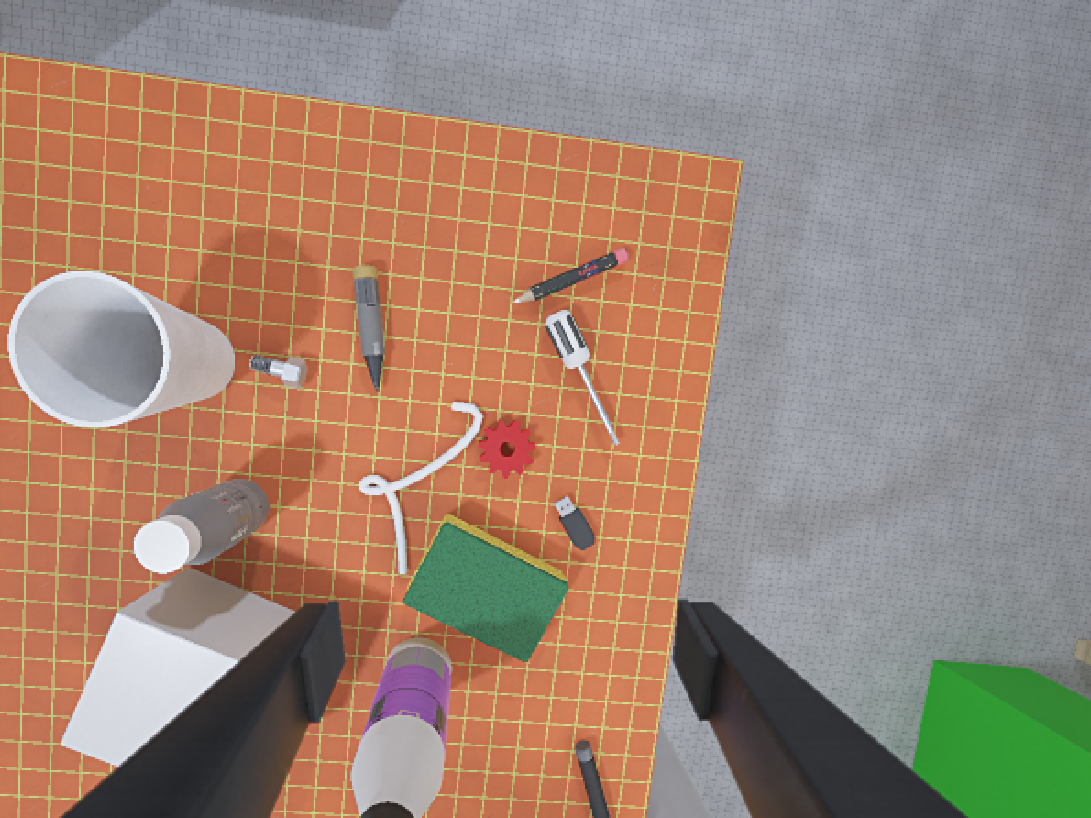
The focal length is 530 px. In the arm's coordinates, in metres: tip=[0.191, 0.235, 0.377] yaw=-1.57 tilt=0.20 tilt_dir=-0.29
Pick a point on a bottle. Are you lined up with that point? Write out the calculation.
Bottle: at (400, 756)
Where the gripper would land: (483, 447)
Error right in the image: about -0.048 m
Error up in the image: about -0.155 m
Image right, in the arm's axes = (cos(yaw), sin(yaw)) = (cos(-1.57), sin(-1.57)) = (0.001, -1.000)
Image up, in the arm's axes = (-sin(yaw), cos(yaw)) = (1.000, 0.001)
Move = error right * image right + error up * image up = -0.048 * (0.001, -1.000) + (-0.155) * (1.000, 0.001) = (-0.155, 0.048) m
Goal = tip + move = (0.191, 0.235) + (-0.155, 0.048) = (0.036, 0.283) m
Length of the move = sqrt((-0.155)^2 + 0.048^2) = 0.162 m
Lined up (within 0.02 m)? 0.162 >= 0.02, so no
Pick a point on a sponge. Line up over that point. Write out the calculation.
Sponge: at (486, 589)
Where the gripper would land: (483, 447)
Error right in the image: about 0.002 m
Error up in the image: about -0.100 m
Image right, in the arm's axes = (cos(yaw), sin(yaw)) = (cos(-1.57), sin(-1.57)) = (0.001, -1.000)
Image up, in the arm's axes = (-sin(yaw), cos(yaw)) = (1.000, 0.001)
Move = error right * image right + error up * image up = 0.002 * (0.001, -1.000) + (-0.100) * (1.000, 0.001) = (-0.100, -0.002) m
Goal = tip + move = (0.191, 0.235) + (-0.100, -0.002) = (0.091, 0.233) m
Length of the move = sqrt((-0.100)^2 + (-0.002)^2) = 0.100 m
Lined up before moving (within 0.02 m)? 0.100 >= 0.02, so no
